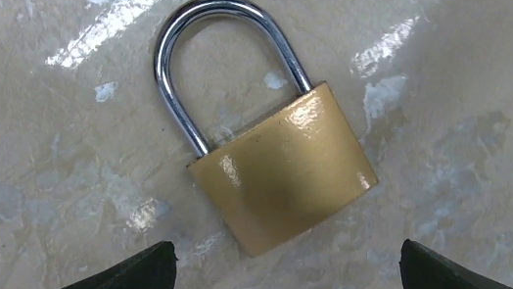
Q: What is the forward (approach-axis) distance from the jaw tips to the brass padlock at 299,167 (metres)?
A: about 0.030m
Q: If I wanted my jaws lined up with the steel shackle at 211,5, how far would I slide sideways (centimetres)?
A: 2.8cm left
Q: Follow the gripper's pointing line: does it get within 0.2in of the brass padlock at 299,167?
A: no
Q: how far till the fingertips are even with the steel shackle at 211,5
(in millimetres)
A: about 67mm
